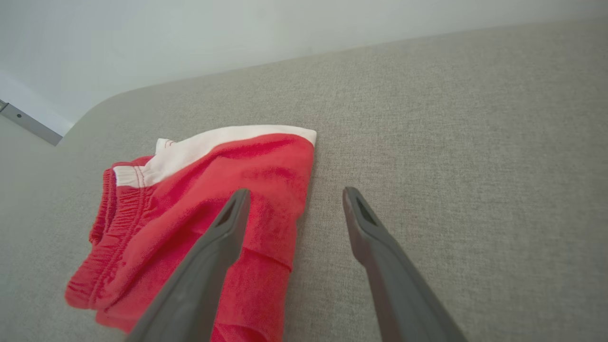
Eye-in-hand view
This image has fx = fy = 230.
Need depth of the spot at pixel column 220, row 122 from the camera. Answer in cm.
Measured from the camera, the spot at pixel column 220, row 122 is 27.1 cm away.

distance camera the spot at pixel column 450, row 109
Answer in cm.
The spot at pixel column 450, row 109 sits 17.8 cm from the camera.

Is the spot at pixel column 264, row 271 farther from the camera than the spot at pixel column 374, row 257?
Yes.

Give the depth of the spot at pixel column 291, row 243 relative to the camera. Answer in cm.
In camera coordinates, the spot at pixel column 291, row 243 has a depth of 14.6 cm.

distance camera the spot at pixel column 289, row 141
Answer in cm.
Looking through the camera, the spot at pixel column 289, row 141 is about 17.8 cm away.

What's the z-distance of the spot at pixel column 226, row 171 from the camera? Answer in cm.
Along the camera's viewing axis, the spot at pixel column 226, row 171 is 15.8 cm out.

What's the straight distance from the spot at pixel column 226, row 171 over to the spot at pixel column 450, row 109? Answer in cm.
Taking depth into account, the spot at pixel column 226, row 171 and the spot at pixel column 450, row 109 are 17.5 cm apart.

